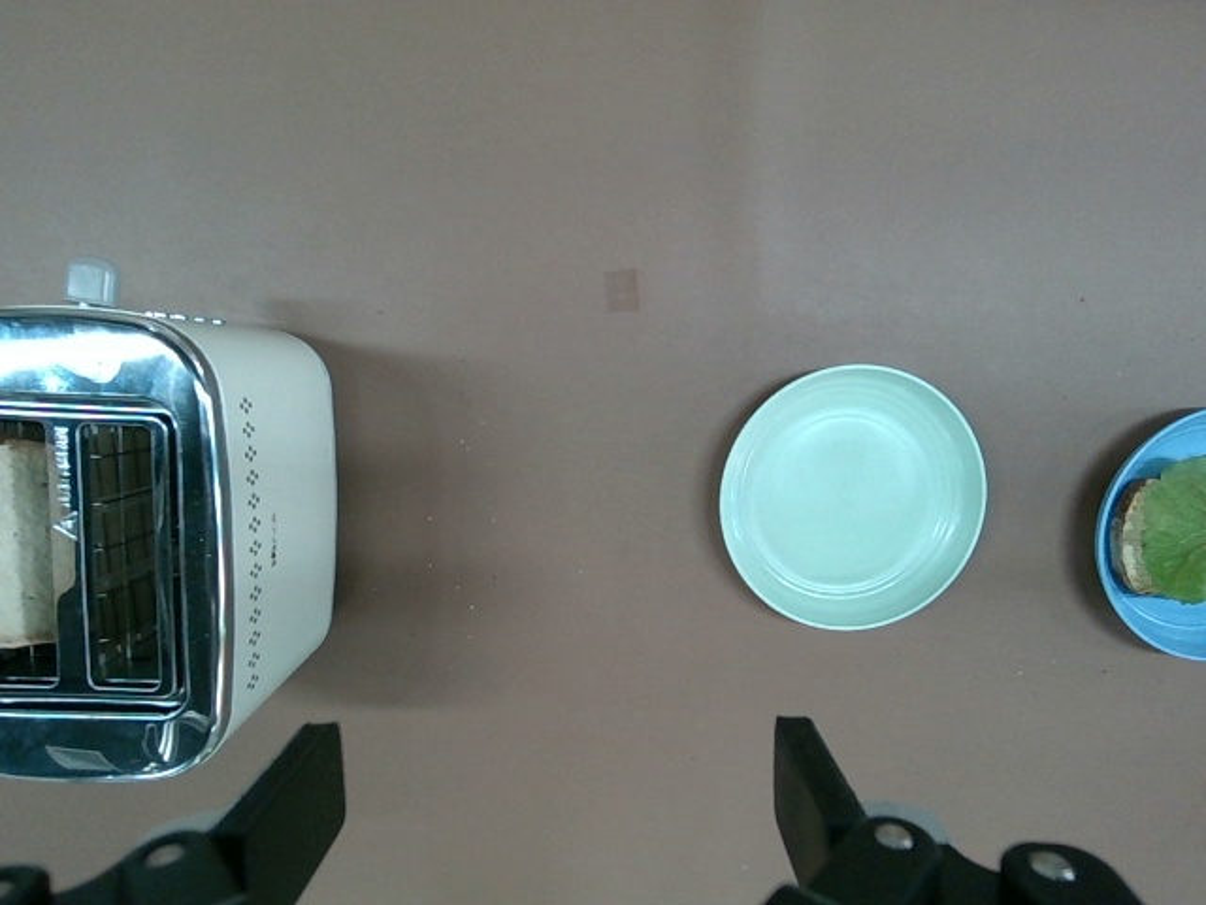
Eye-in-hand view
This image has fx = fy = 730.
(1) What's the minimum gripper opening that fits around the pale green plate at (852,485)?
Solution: 19.9 centimetres.
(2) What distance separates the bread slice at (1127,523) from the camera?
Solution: 55.3 centimetres.
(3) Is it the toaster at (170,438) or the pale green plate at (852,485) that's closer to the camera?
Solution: The toaster.
